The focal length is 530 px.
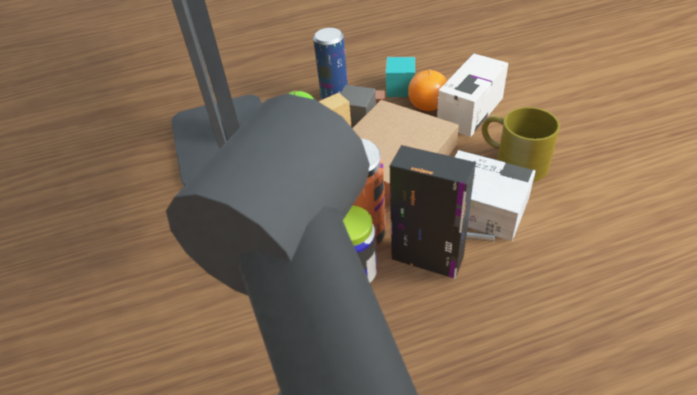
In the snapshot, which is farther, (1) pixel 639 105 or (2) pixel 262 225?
(1) pixel 639 105

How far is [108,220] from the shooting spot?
82.9 cm

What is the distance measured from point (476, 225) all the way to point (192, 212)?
56.3 centimetres

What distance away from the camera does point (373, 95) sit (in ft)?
3.043

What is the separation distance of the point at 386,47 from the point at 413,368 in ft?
2.383

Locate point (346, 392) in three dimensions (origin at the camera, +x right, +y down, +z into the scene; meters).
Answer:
(-0.001, 0.081, 0.221)

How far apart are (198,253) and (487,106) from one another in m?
0.739

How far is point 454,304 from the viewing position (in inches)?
26.69

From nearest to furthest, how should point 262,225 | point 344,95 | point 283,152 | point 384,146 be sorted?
point 262,225, point 283,152, point 384,146, point 344,95

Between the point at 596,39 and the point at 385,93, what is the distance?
0.463 meters

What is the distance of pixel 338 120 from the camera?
0.282 meters

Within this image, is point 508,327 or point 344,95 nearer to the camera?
point 508,327

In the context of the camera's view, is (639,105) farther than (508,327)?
Yes

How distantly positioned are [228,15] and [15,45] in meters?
0.504

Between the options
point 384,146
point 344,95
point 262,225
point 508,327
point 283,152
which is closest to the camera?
point 262,225

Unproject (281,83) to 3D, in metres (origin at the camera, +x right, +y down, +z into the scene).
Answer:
(-0.134, -0.227, 1.063)

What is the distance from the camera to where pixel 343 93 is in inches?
36.49

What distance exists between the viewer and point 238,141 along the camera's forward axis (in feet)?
0.882

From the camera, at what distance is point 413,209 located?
2.114 feet

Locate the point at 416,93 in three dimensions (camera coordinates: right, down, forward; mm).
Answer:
(118, -181, 927)

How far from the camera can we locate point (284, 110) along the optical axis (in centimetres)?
28.0

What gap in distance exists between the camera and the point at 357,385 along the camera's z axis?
22.2cm

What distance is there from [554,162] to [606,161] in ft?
0.264
